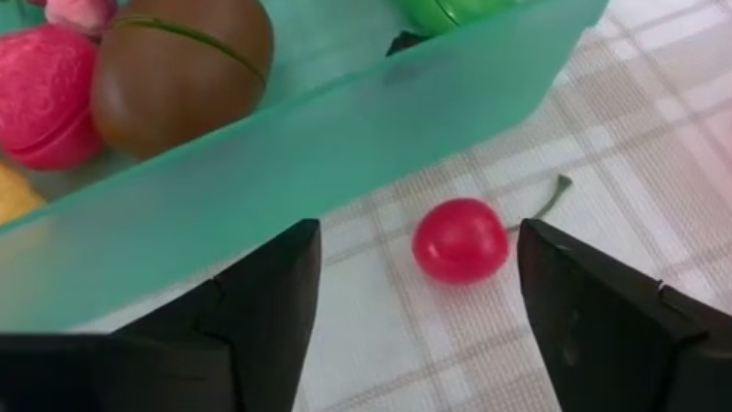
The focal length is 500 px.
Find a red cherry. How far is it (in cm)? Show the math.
Position in the image: (461, 240)
Edge pixels: (419, 263), (502, 222)
Size in the image = √((502 - 419)² + (263 - 222)²) = 93 px
Physical size ≈ 2.5 cm
Depth = focal length · physical size / size in the image = 500 · 2.5 / 93 = 13.4 cm
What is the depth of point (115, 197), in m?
0.100
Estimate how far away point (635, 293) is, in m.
0.070
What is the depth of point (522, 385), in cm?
13.0
